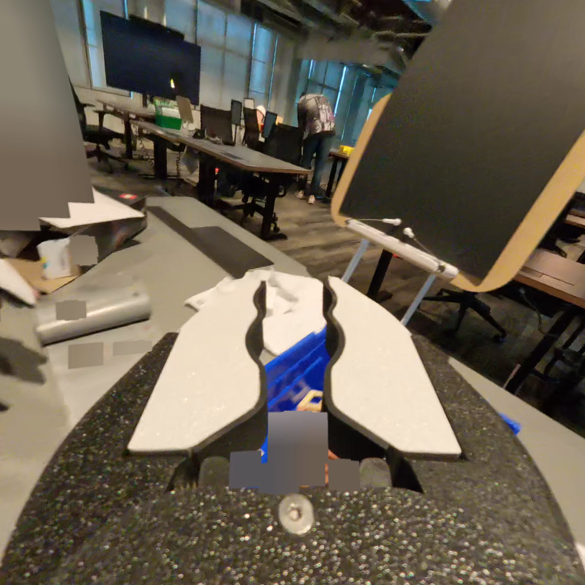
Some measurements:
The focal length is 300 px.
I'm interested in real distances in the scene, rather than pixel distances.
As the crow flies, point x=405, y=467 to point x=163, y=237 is 0.761 metres.
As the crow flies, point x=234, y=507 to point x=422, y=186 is 0.515 metres.
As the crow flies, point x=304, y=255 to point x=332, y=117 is 2.477 metres.
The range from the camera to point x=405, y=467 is 0.060 metres.
